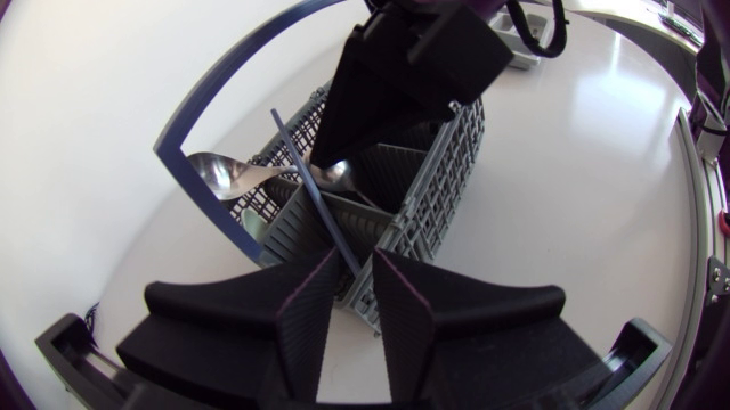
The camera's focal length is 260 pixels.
Query: How far off is point [349, 235] from point [234, 57]? Give it in meters.
Result: approx. 0.132 meters
Query: From the camera's point of view, is point [234, 57] or point [178, 253] farther away?
Result: point [178, 253]
Query: Find the distance between point [258, 253] and the camera. Give it in meters.
Result: approx. 0.142 meters
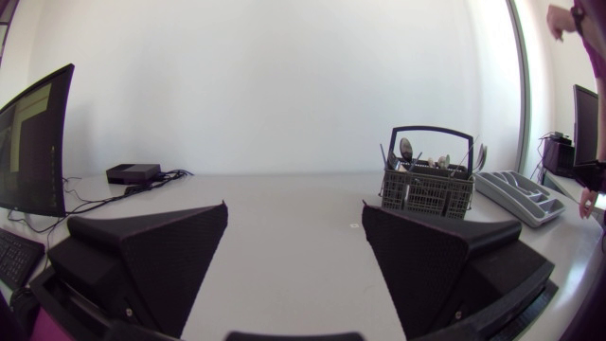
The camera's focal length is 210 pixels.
Query: How far off is point [240, 116] from point [238, 62]? Give it in meters.
Result: approx. 0.204 meters
Query: From the camera's point of view, is point [187, 269] or point [238, 62] farther away?
Result: point [238, 62]
Query: Find the distance between point [240, 116] and the camera. Give it in meters.
Result: approx. 0.768 meters
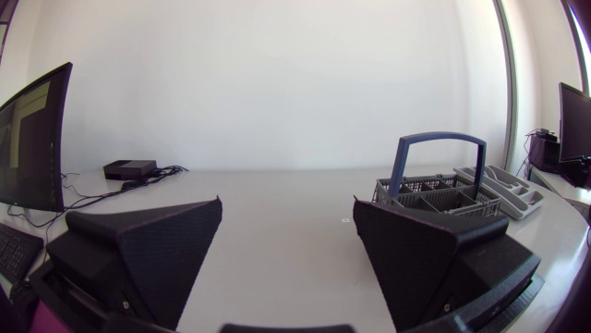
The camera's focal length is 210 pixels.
Query: How far off is point [211, 85] from point [388, 219]? Give it in meters.
Result: approx. 0.795 meters
Query: From the camera's point of view, is point [262, 227] or point [373, 186] farther away?
Result: point [373, 186]
Query: Find the distance between point [210, 51] and the camera. Give it in meters.
Result: approx. 0.710 meters
